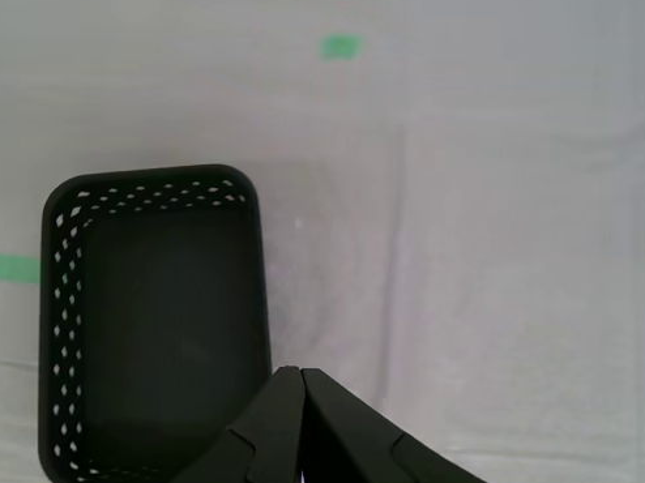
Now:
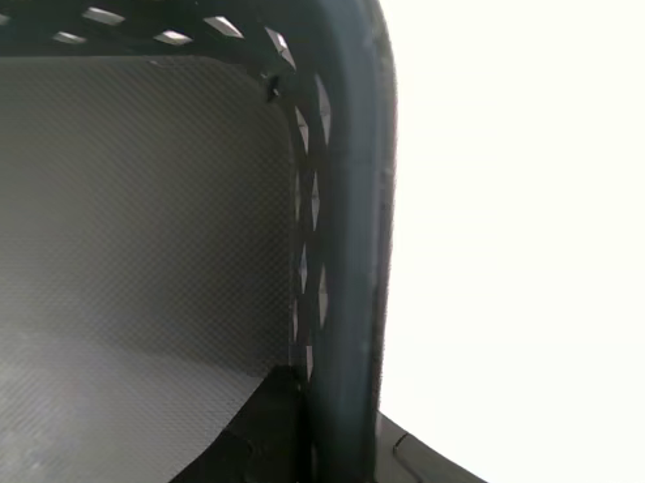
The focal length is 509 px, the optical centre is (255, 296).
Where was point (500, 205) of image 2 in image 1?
[323, 243]
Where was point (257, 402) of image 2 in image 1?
on the gripper
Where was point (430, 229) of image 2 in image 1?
[301, 251]
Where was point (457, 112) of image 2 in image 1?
[305, 216]
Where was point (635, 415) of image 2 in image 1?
[388, 313]
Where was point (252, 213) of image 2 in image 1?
[242, 249]
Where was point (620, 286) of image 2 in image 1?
[370, 266]
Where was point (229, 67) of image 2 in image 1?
[234, 209]
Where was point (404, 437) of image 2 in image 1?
on the gripper
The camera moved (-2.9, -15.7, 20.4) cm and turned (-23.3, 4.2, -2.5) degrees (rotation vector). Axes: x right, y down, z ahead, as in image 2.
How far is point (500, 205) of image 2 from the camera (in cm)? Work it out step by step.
In image 1: (323, 243)
Lens distortion: small
Corrected for the turn = (323, 243) rotated by (23.3, -4.2, 2.5) degrees = (299, 15)
Parallax in x = 299 − 500 = -201 px
Pixels from centre = 299 − 255 = 44 px
Depth = (focal length × move right − pixels from centre × move ahead) / parallax = (509 × (-2.9) − 44 × 20.4) / (-201) = (-1476.1 − 897.6) / (-201) = -2373.7 / (-201) = 11.8 cm
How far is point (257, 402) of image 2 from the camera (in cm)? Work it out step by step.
In image 1: it moves with the camera, so can't triangulate
Depth ≈ 8.5 cm
